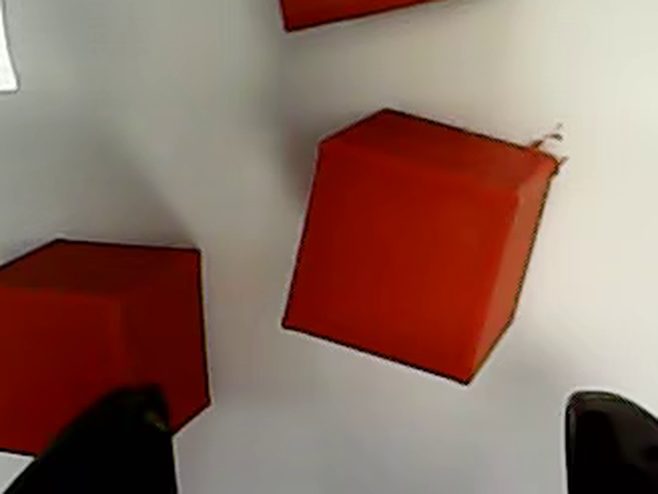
**Distance of the spot at [267, 189] from the lens, in metres? Roughly is fine.**
0.13 m.

**Distance of the spot at [301, 125] from the lens, in metres? Roughly is fine.**
0.13 m.

**Distance of the spot at [592, 328] from the lens, in metres? Roughly is fine.**
0.12 m.

**Distance of the spot at [227, 235] from the lens, in metres? Roughly is fine.**
0.14 m.

**Distance of the spot at [622, 310] from the lens, in metres? Roughly is fine.**
0.12 m.

